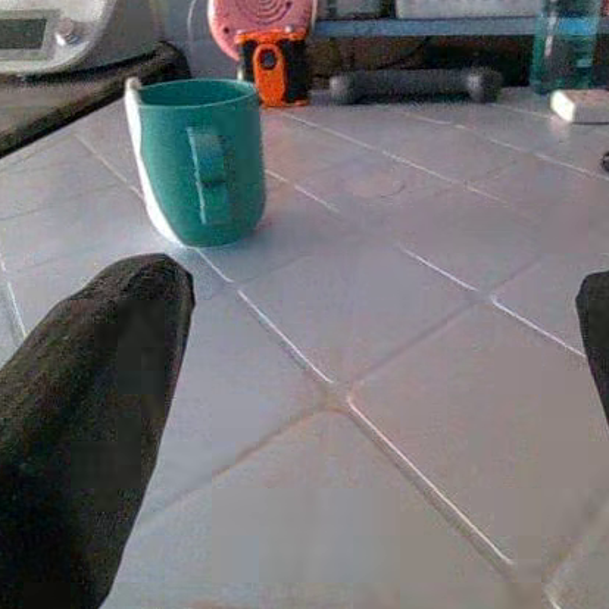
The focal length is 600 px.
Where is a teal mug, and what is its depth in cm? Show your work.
Location: (194, 128)
Edges: (137, 164), (260, 155)
Span in the image = √((260 − 137)² + (164 − 155)²) = 123 px
True span ≈ 7.0 cm
Distance from the camera = focal length × true span / span in the image = 600 × 7.0 / 123 = 34.1 cm
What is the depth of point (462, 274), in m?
0.337
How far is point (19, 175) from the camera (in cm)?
51.4
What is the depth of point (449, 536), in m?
0.190
